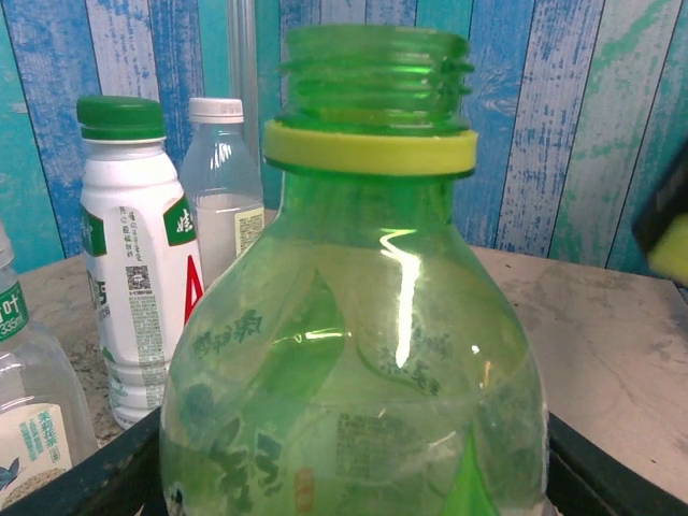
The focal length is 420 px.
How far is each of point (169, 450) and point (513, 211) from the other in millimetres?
662

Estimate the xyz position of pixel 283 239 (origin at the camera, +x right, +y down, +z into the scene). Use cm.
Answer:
(-1.0, -0.3, 6.6)

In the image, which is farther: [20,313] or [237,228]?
[237,228]

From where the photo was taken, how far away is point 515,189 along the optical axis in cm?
63.8

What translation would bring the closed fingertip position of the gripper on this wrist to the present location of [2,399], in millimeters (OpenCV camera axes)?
(-135, 22, 67)

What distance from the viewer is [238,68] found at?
752 mm

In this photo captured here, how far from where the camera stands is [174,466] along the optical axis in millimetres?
60

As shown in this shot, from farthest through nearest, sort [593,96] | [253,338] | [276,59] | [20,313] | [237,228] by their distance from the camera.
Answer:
[276,59] → [593,96] → [237,228] → [20,313] → [253,338]

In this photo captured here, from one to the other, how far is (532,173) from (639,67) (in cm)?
17.7

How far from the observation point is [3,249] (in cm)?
16.2

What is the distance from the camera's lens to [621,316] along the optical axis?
44.3 centimetres

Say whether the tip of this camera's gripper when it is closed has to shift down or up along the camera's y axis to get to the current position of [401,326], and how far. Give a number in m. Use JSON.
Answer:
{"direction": "up", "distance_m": 0.024}

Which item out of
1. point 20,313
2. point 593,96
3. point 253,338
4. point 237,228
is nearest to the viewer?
point 253,338

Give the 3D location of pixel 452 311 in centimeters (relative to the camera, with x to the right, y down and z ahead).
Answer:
(1.5, 0.8, 6.1)

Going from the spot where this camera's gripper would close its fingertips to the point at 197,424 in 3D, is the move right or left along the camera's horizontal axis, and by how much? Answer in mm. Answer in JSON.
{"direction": "left", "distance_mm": 21}

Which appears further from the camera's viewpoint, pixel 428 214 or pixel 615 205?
pixel 615 205

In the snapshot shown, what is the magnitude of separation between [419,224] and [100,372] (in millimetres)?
345

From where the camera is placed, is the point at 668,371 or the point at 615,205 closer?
the point at 668,371

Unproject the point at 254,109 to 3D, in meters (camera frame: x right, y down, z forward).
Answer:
(-0.172, -0.279, 0.782)

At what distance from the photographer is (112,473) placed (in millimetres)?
61

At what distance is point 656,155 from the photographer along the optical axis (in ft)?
1.800

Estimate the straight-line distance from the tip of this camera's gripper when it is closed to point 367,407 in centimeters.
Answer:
4.8

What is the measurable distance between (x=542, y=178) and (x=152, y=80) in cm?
59.5

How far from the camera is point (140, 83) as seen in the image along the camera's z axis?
1.963 ft

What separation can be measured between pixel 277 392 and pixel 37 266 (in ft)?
1.930

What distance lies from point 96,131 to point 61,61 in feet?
1.330

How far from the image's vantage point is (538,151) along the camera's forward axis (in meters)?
0.607
